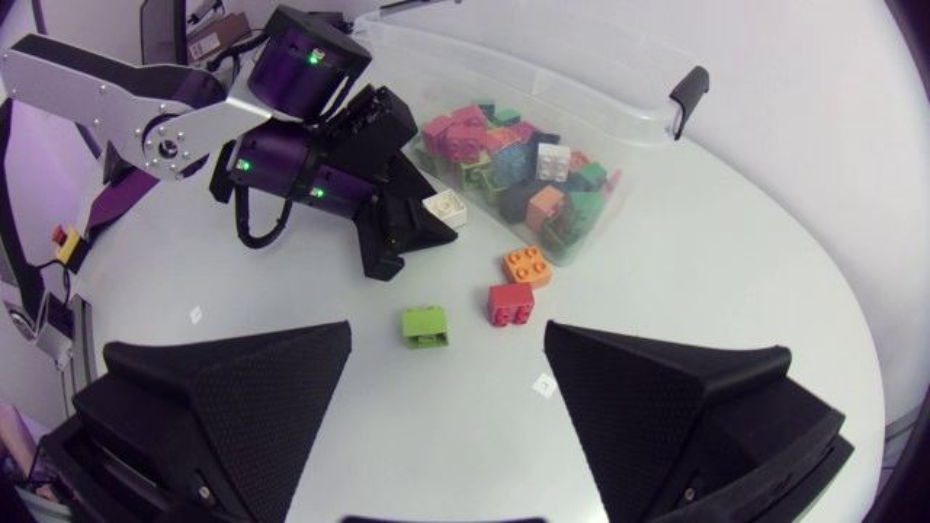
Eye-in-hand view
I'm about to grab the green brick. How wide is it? 0.03m
